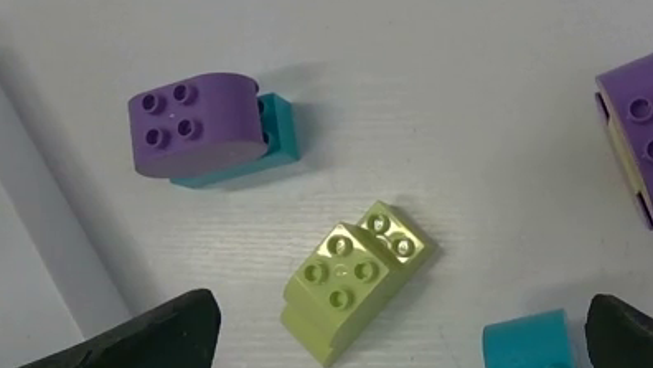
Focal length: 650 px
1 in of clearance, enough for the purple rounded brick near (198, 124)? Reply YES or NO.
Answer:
NO
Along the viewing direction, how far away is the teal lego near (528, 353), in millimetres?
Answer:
237 mm
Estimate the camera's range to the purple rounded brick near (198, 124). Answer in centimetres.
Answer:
27.6 cm
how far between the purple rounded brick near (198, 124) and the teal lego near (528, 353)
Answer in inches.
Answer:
6.6 in
